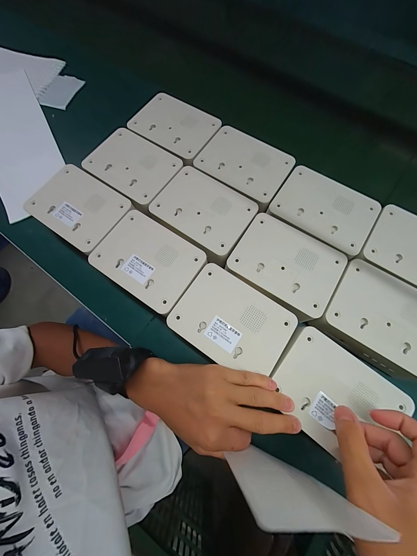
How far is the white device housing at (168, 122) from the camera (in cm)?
34.7
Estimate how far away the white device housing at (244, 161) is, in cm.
31.4
